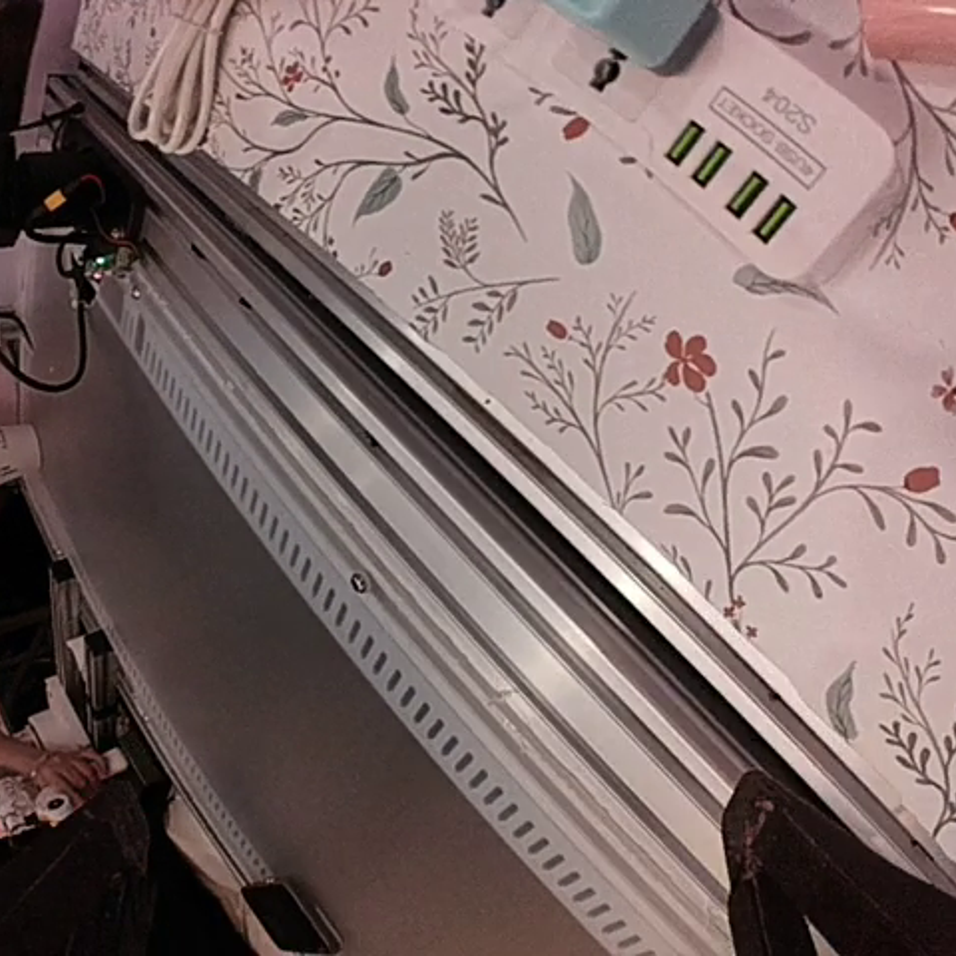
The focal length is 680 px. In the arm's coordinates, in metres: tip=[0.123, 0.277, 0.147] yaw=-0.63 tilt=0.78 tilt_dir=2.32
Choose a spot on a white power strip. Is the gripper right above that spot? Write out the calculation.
White power strip: at (749, 138)
Going straight down, the gripper lands at: (758, 539)
Gap right in the picture: about -0.001 m
Gap up in the picture: about 0.114 m
Picture right, in the arm's axes = (cos(yaw), sin(yaw)) = (cos(-0.63), sin(-0.63)) = (0.808, -0.589)
Picture up, in the arm's axes = (-sin(yaw), cos(yaw)) = (0.589, 0.808)
Move = gap right * picture right + gap up * picture up = -0.001 * (0.808, -0.589) + 0.114 * (0.589, 0.808) = (0.066, 0.093) m
New position = tip + move = (0.123, 0.277) + (0.066, 0.093) = (0.189, 0.370) m
Distance to move = sqrt(0.066^2 + 0.093^2) = 0.114 m
Lined up (within 0.02 m)? 0.114 >= 0.02, so no
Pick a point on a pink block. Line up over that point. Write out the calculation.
Pink block: at (895, 24)
Going straight down, the gripper lands at: (758, 539)
Gap right in the picture: about 0.038 m
Gap up in the picture: about 0.145 m
Picture right, in the arm's axes = (cos(yaw), sin(yaw)) = (cos(-0.63), sin(-0.63)) = (0.808, -0.589)
Picture up, in the arm's axes = (-sin(yaw), cos(yaw)) = (0.589, 0.808)
Move = gap right * picture right + gap up * picture up = 0.038 * (0.808, -0.589) + 0.145 * (0.589, 0.808) = (0.116, 0.095) m
New position = tip + move = (0.123, 0.277) + (0.116, 0.095) = (0.239, 0.372) m
Distance to move = sqrt(0.116^2 + 0.095^2) = 0.150 m
Lined up before moving (within 0.02 m)? 0.150 >= 0.02, so no
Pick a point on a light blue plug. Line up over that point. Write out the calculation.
Light blue plug: at (660, 34)
Going straight down, the gripper lands at: (758, 539)
Gap right in the picture: about -0.021 m
Gap up in the picture: about 0.142 m
Picture right, in the arm's axes = (cos(yaw), sin(yaw)) = (cos(-0.63), sin(-0.63)) = (0.808, -0.589)
Picture up, in the arm's axes = (-sin(yaw), cos(yaw)) = (0.589, 0.808)
Move = gap right * picture right + gap up * picture up = -0.021 * (0.808, -0.589) + 0.142 * (0.589, 0.808) = (0.067, 0.127) m
New position = tip + move = (0.123, 0.277) + (0.067, 0.127) = (0.190, 0.404) m
Distance to move = sqrt(0.067^2 + 0.127^2) = 0.144 m
Lined up before moving (within 0.02 m)? 0.144 >= 0.02, so no
